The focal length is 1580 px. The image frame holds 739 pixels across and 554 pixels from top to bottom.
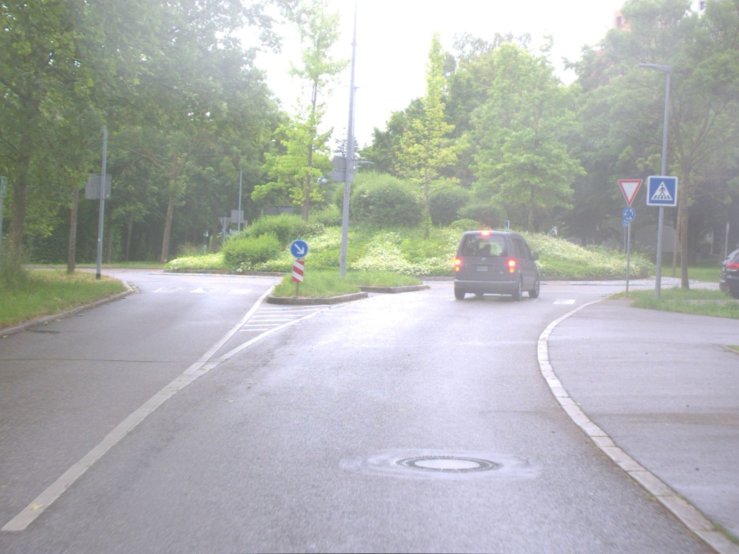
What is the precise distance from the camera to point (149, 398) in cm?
1584

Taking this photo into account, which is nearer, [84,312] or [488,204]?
[84,312]

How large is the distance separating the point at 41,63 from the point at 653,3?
2000 centimetres

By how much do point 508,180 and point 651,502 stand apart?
60.6m

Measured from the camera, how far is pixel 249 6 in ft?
119

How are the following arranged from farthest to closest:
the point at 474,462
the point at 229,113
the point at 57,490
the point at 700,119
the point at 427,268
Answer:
1. the point at 427,268
2. the point at 700,119
3. the point at 229,113
4. the point at 474,462
5. the point at 57,490

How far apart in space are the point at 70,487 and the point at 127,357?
1142cm

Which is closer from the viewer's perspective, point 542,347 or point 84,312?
point 542,347

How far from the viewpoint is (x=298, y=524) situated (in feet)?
28.9

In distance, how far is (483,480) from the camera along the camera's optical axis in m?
10.8

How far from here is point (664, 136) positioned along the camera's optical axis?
46.7 metres

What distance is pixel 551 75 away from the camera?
212 ft

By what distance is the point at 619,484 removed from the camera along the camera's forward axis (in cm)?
1045

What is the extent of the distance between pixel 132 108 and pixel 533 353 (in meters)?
13.6

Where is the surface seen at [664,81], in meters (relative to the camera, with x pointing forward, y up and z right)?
(49.36, 6.06, 9.20)

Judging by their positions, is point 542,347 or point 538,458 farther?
point 542,347

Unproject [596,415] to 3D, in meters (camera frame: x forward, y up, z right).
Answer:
(14.45, -1.26, 2.07)

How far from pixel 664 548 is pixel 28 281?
28.1 meters

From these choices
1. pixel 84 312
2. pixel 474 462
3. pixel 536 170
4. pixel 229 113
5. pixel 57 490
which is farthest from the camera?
pixel 536 170

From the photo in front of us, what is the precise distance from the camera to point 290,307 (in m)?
36.5

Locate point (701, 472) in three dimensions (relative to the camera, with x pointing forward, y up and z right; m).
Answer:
(10.99, -1.35, 2.30)

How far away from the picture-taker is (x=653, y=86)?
47.5 metres

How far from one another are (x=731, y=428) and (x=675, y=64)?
109 ft
